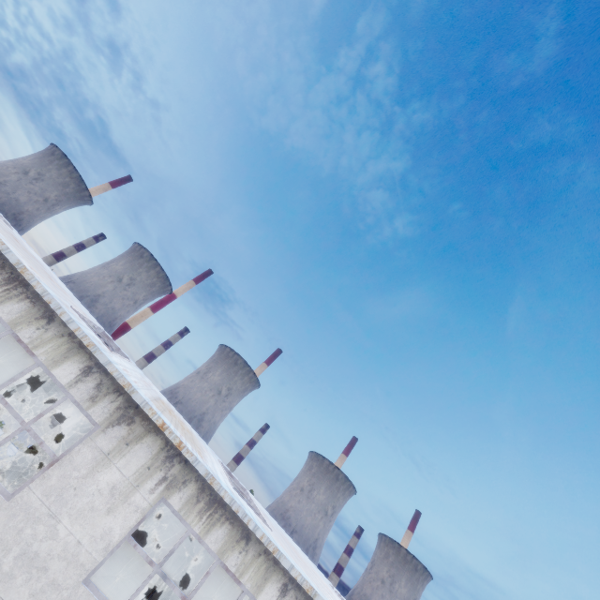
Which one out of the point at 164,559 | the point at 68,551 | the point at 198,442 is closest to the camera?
the point at 68,551

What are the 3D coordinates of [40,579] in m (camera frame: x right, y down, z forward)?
(-5.56, 6.00, 6.43)

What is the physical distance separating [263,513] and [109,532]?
775cm

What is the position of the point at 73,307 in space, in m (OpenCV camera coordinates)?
(-7.98, 0.25, 10.57)

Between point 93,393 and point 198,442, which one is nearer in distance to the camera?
point 93,393

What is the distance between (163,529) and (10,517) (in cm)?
1752

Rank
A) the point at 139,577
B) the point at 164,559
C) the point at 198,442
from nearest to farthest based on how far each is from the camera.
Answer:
1. the point at 164,559
2. the point at 198,442
3. the point at 139,577

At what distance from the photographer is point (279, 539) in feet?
34.0

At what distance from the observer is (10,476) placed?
1811 cm

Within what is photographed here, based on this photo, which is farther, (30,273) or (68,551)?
(30,273)

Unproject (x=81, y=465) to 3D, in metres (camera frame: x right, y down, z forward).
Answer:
(-5.34, 4.03, 7.31)

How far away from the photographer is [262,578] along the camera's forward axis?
8109 mm

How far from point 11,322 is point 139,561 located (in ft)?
65.5

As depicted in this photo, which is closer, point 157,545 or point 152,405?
point 152,405

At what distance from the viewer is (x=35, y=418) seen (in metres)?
7.29

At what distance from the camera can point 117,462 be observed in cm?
762

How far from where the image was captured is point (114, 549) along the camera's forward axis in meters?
7.12

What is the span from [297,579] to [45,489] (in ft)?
22.0

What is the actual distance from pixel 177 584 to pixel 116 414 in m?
19.6

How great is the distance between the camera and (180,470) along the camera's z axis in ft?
26.7

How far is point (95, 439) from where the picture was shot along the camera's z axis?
7590 millimetres

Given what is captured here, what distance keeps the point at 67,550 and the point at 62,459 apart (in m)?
1.92

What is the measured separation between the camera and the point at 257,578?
8055 mm
